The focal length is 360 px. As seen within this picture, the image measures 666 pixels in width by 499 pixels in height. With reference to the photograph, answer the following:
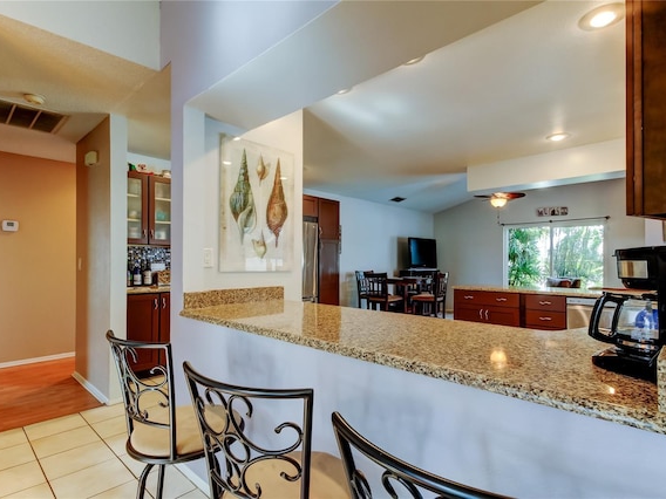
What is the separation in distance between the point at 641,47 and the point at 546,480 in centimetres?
98

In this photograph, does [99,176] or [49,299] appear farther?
[49,299]

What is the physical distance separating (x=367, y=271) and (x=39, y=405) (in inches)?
209

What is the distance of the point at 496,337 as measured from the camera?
4.06 feet

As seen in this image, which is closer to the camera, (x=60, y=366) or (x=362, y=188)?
(x=60, y=366)

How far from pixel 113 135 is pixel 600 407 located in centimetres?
357

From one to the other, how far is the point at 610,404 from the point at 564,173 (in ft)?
13.6

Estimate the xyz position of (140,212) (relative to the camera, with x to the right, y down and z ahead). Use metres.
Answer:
(-2.06, -0.39, 3.91)

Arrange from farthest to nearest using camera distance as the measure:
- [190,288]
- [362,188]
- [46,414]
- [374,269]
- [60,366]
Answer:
1. [374,269]
2. [362,188]
3. [60,366]
4. [46,414]
5. [190,288]

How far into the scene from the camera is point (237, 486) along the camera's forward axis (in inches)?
39.3

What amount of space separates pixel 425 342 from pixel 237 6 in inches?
66.2

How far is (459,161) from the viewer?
459cm

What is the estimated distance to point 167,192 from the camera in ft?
13.5

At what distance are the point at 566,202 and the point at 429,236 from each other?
3.00 metres

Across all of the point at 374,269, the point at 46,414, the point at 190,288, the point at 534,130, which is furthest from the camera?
the point at 374,269

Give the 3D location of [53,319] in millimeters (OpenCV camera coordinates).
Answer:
(-3303, 826, 4349)

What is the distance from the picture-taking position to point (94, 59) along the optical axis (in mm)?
2165

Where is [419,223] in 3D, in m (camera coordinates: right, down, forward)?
(2.07, -0.63, 8.59)

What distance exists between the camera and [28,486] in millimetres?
1969

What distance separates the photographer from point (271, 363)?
5.10ft

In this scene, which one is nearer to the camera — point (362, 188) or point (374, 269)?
point (362, 188)

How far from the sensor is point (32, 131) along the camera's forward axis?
3393 mm

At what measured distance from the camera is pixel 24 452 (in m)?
2.31
